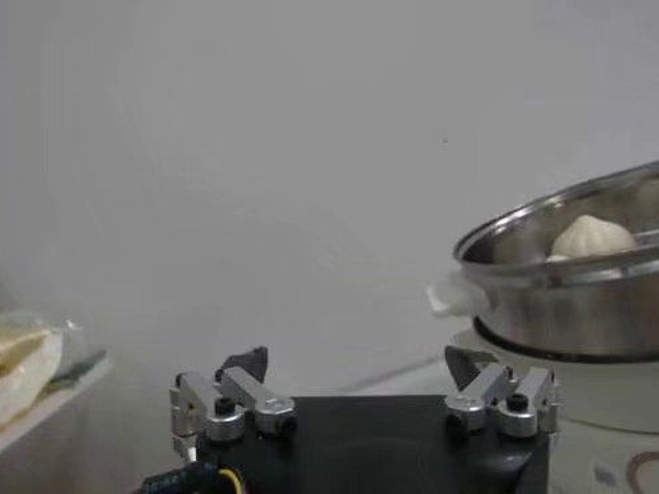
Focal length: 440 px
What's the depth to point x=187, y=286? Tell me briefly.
Roughly 27.9 in.

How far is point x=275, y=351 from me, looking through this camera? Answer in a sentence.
It's 28.6 in away.

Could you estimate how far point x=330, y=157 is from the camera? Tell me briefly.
26.5 in.

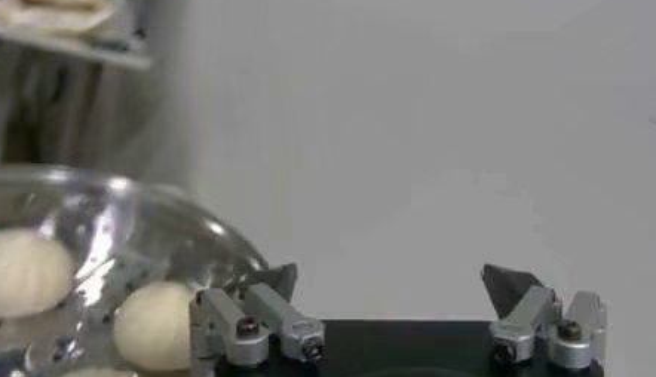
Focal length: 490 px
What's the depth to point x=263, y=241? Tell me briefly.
Roughly 30.4 in.

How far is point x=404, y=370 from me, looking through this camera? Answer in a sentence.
It's 5.6 in away.

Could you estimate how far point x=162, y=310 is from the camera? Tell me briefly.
15.3 in.

